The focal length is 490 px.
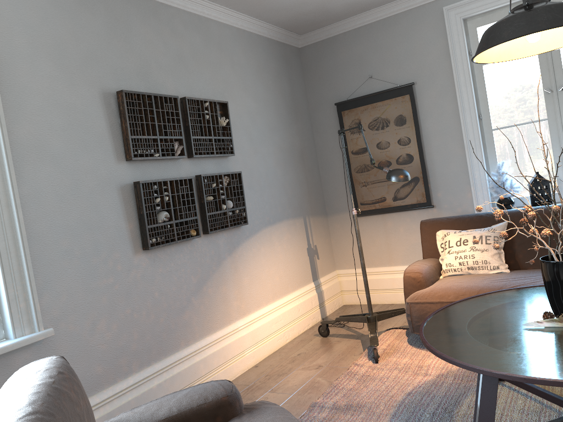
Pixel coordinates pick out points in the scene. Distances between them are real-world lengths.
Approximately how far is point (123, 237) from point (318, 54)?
2.94m

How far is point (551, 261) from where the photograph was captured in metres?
2.05

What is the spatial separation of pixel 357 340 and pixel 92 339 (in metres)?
2.02

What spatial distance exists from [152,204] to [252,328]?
4.32ft

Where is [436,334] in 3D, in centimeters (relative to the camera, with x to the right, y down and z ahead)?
(70, 57, 219)

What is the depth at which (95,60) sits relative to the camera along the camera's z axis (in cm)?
282

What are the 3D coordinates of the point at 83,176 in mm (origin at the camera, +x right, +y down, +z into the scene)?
(-1075, -170, 2652)

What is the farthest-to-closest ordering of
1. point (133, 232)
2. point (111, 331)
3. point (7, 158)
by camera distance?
point (133, 232) → point (111, 331) → point (7, 158)

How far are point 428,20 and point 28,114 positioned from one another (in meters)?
3.35

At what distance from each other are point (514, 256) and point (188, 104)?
100 inches

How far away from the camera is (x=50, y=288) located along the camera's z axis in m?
2.41

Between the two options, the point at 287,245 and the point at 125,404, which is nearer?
the point at 125,404

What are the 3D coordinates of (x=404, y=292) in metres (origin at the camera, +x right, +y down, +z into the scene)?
(0.87, 0.60, 3.44)

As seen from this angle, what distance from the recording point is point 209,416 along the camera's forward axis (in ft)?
5.76

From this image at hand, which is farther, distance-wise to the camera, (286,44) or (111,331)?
(286,44)

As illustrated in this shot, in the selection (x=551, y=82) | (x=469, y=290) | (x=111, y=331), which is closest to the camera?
(x=111, y=331)

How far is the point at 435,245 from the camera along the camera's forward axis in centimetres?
382

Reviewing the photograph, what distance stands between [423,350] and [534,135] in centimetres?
202

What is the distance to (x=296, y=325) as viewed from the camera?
13.7 ft

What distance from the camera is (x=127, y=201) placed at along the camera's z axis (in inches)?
113

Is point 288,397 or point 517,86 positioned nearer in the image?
point 288,397

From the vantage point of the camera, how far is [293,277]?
14.1ft

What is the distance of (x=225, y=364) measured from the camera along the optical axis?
336 cm
